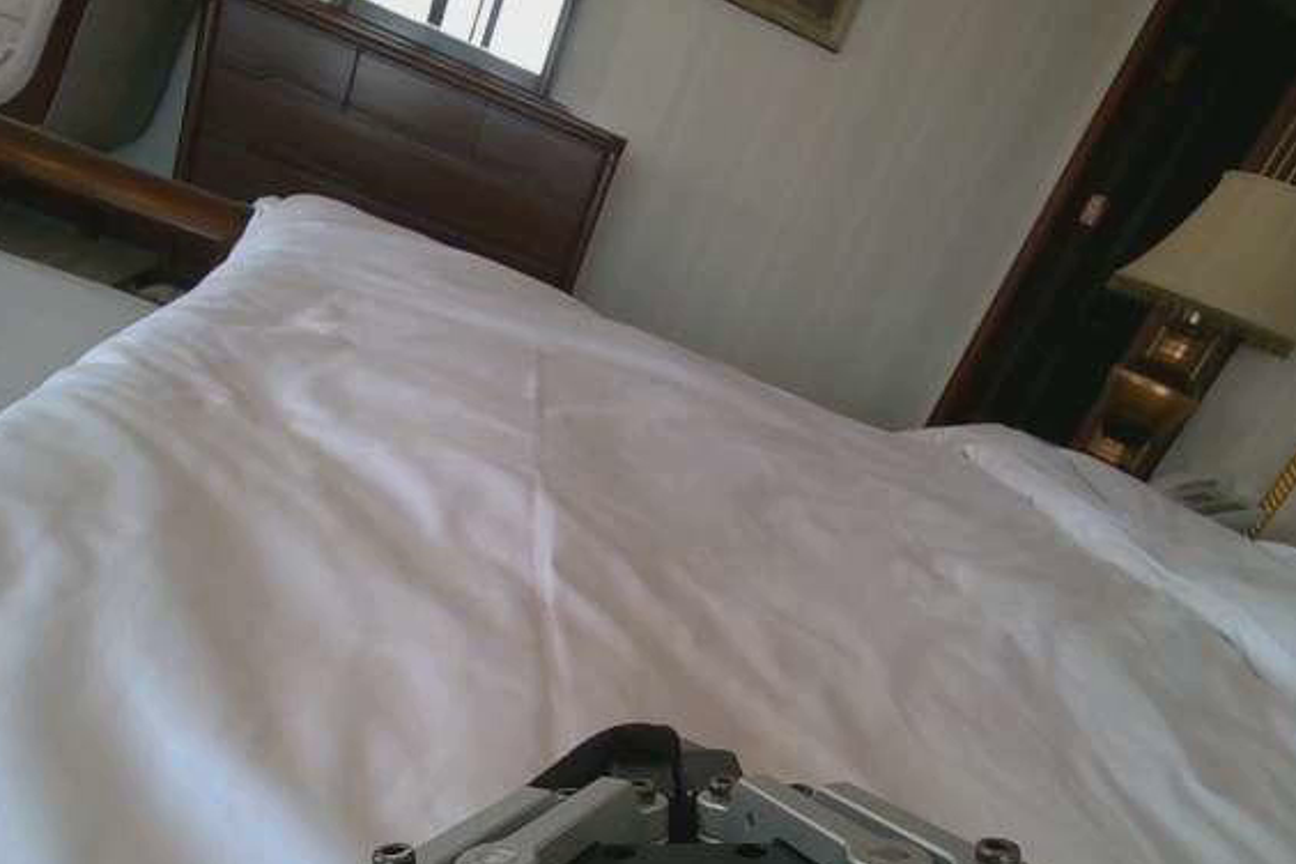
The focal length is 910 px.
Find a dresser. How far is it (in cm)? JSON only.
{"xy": [315, 99], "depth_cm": 242.9}
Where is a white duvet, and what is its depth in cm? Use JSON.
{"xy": [375, 525], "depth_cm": 47.5}
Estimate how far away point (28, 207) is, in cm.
260.8
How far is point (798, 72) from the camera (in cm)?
300.9
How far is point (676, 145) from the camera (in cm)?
305.8
